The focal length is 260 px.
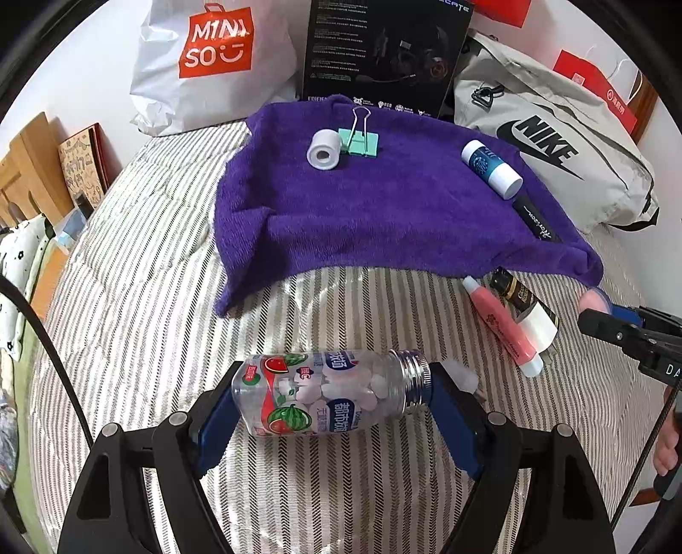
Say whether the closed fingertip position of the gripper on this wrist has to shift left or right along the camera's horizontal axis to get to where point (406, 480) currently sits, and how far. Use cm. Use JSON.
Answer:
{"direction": "right", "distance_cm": 3.7}

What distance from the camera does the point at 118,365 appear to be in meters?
0.12

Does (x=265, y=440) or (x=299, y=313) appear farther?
(x=299, y=313)

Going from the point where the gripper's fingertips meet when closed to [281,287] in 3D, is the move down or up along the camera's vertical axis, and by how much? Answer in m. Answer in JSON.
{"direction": "up", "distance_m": 0.040}

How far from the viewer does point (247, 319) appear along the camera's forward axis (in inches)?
5.92

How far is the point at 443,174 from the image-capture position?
0.801 feet

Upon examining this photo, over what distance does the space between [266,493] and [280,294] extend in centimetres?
11.8

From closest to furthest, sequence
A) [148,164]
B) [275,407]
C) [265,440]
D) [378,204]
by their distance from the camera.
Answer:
[275,407] → [265,440] → [378,204] → [148,164]

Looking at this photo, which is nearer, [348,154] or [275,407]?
[275,407]

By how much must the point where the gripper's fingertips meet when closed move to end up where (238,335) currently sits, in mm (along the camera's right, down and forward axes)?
(-58, -11, 15)

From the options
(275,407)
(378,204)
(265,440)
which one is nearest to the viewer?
(275,407)

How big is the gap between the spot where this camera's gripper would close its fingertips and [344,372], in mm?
35

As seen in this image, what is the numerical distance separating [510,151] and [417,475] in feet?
1.27

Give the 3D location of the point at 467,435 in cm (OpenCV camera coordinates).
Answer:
(4.2, 4.5, 6.8)

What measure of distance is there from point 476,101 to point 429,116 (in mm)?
82

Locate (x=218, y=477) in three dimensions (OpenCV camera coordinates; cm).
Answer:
(-6.2, 9.5, 10.3)

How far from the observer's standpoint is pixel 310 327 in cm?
15.2

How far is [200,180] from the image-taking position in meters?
0.21

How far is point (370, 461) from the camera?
11.6cm

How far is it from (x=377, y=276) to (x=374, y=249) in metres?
0.02

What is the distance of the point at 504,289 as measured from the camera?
0.17 meters

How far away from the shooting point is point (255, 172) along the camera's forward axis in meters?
0.17

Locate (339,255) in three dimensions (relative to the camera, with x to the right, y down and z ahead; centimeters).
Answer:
(0.1, -2.6, 16.3)

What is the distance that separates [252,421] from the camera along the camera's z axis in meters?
0.09

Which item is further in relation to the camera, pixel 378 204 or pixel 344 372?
pixel 378 204

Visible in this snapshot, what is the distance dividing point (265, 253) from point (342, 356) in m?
0.08

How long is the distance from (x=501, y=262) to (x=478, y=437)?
15.8cm
